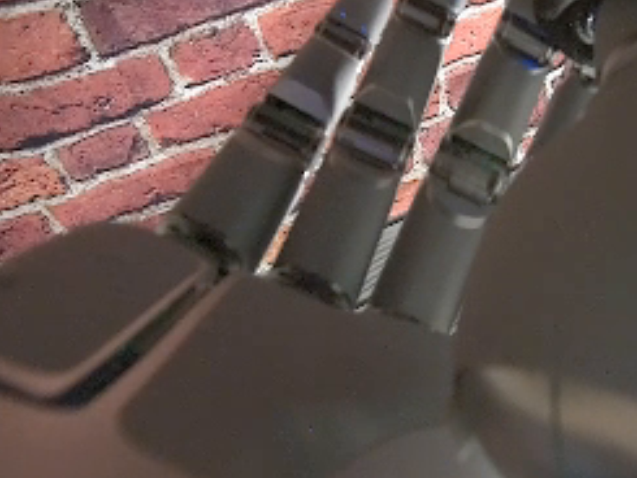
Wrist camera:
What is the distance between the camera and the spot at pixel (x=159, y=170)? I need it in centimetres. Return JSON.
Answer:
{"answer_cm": 73.6}
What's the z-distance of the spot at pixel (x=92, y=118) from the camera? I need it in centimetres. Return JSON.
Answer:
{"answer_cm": 66.4}
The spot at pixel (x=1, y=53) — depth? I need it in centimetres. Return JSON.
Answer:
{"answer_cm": 59.8}
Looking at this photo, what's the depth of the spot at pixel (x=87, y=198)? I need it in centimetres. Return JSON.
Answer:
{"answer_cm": 74.6}
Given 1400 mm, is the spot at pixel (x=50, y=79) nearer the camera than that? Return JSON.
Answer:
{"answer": true}
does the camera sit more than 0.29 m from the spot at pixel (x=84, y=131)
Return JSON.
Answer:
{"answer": true}
